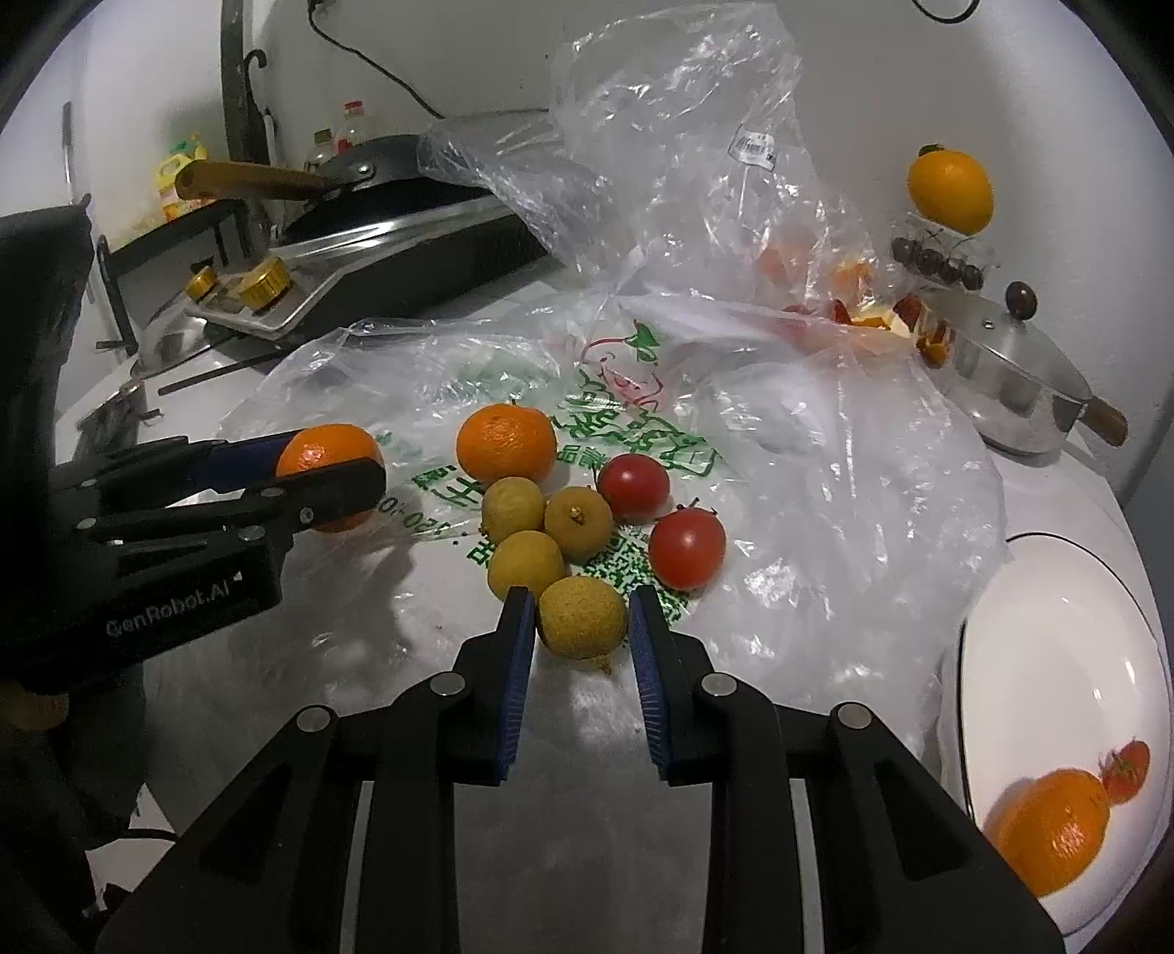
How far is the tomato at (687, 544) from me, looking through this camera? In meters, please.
It's 0.141 meters away.
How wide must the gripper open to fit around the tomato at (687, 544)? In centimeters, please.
I'd estimate 2.5 centimeters.
